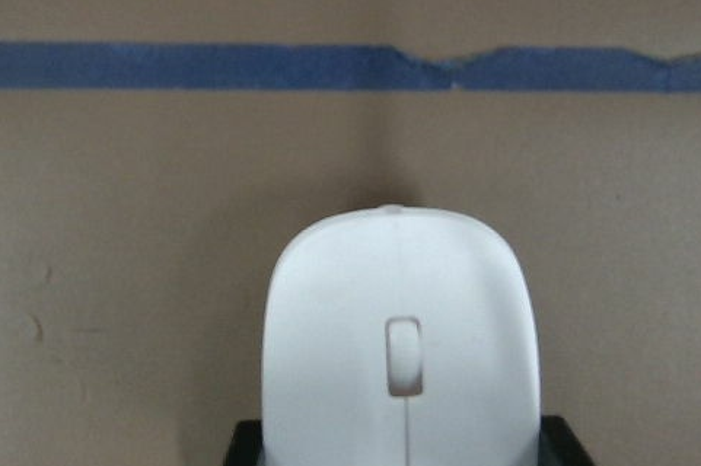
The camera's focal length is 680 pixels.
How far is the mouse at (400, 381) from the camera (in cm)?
14.8
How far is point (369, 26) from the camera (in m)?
0.15
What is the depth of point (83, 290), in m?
0.16
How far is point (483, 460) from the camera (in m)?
0.15
